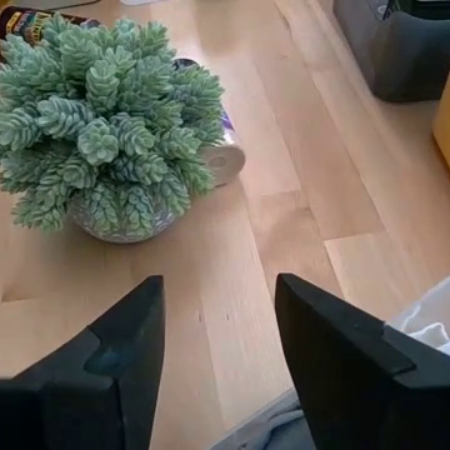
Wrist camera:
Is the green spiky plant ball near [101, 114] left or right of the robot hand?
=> left
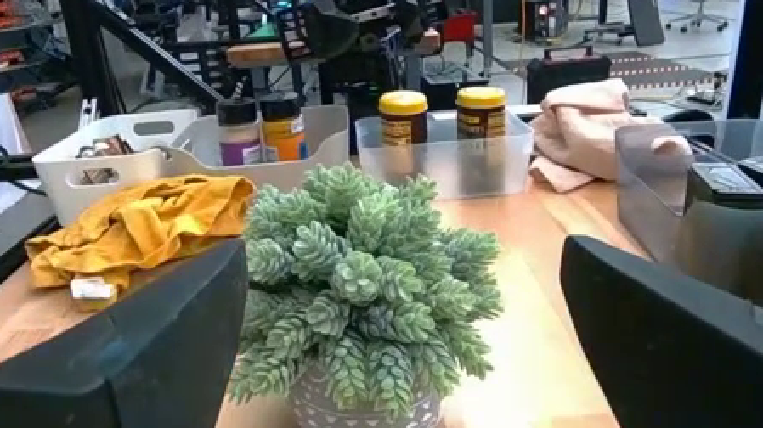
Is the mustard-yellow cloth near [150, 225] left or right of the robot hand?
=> left
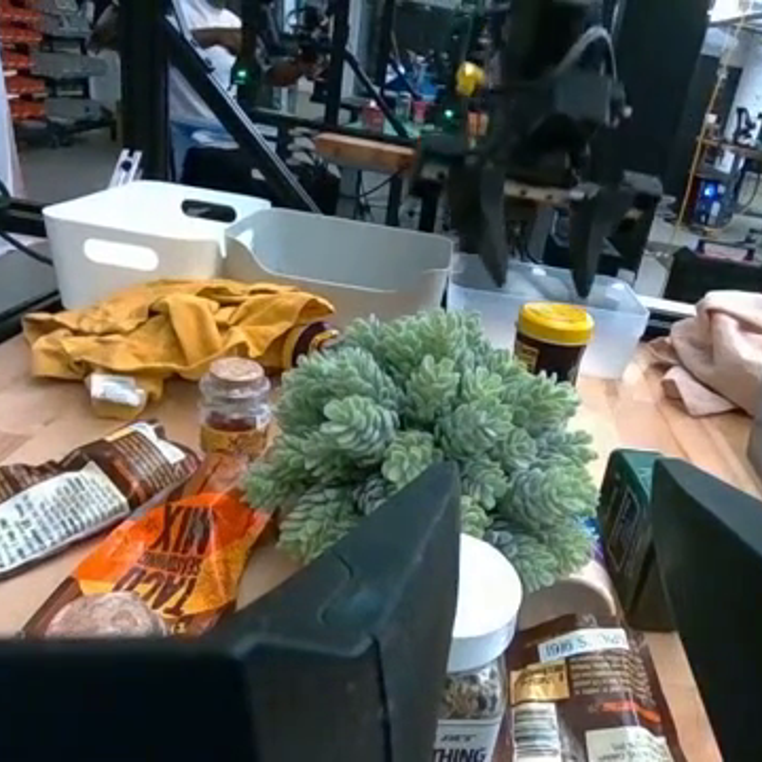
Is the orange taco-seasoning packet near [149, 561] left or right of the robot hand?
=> left
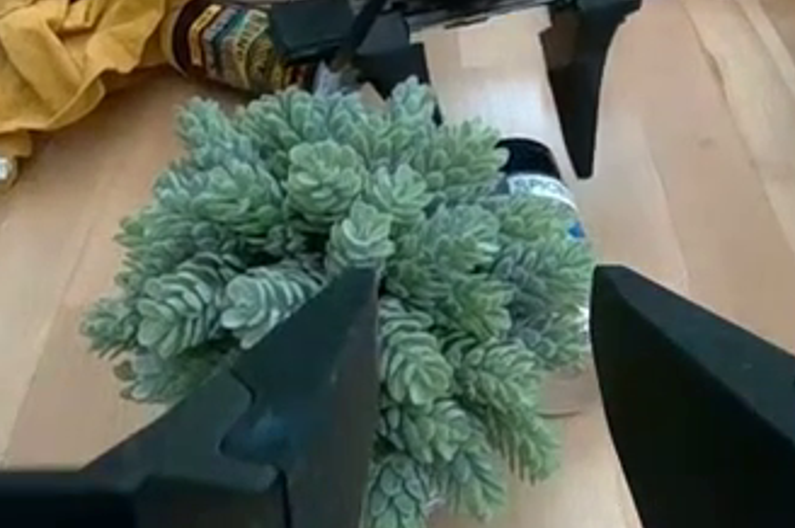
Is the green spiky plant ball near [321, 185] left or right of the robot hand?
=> left
